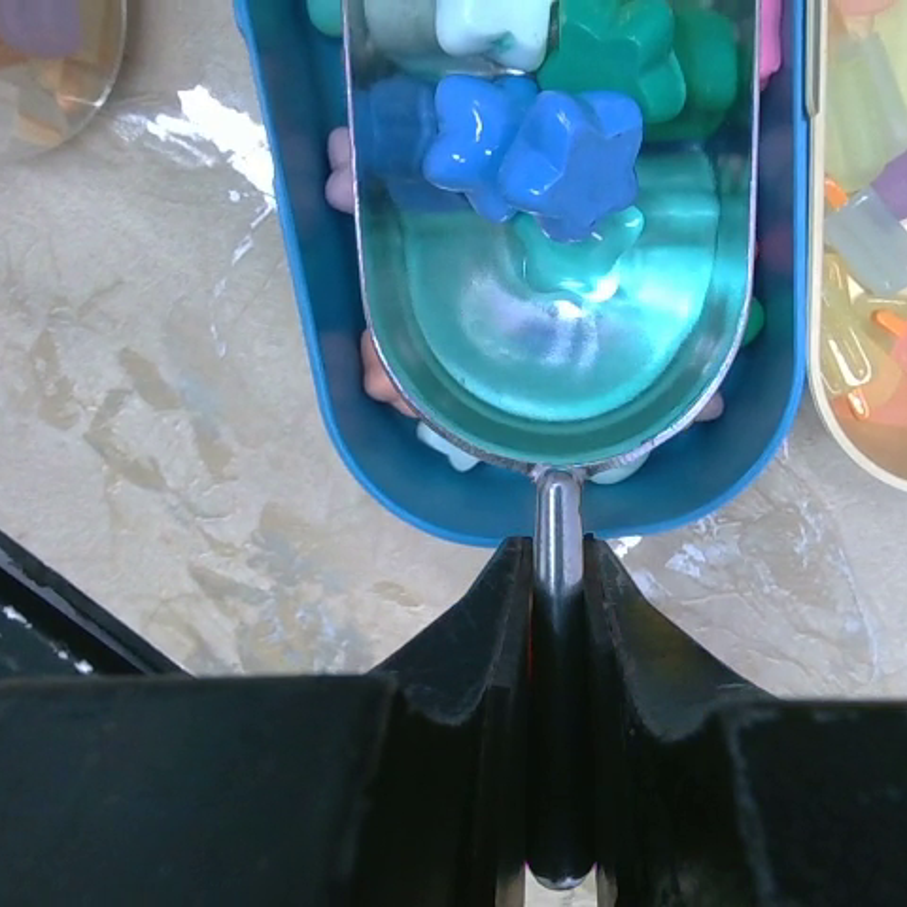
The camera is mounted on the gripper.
Prompt: How wide is the blue star located at column 565, row 174, for grasping purposes? (in meters)
Response: 0.019 metres

Prompt: Find the depth of the blue tray. (in meters)
Response: 0.174 metres

Prompt: Compute the depth of the blue star located at column 565, row 174 in camera coordinates. (in meters)
Response: 0.106 metres

Prompt: What is the distance between the blue tray located at column 696, row 473 and the blue star located at column 565, row 174, measured point to point? (in meters)
Response: 0.087 metres

